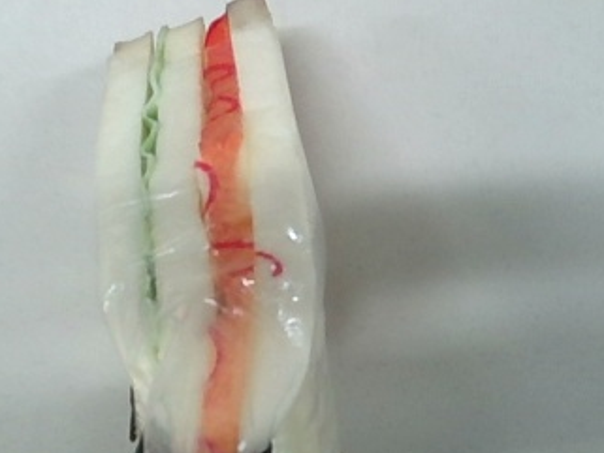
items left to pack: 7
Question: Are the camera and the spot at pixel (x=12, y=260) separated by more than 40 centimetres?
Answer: No.

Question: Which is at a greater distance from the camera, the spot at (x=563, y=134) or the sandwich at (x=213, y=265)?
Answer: spot at (x=563, y=134)

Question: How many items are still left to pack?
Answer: There are 7 items left to pack.

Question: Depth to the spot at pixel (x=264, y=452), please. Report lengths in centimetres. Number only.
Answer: 13.9

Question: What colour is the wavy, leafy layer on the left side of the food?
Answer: The wavy layer is pale green.

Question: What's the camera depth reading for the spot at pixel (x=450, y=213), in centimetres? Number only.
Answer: 25.0

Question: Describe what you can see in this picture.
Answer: A layered sandwich in clear plastic wrap is held upright, with its fillings showing between slices of white bread. Behind it is a plain, pale grey surface with a soft shadow on the right. Small dark parts are just visible at the bottom edge.

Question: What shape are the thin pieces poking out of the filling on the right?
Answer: Thin, curled strands

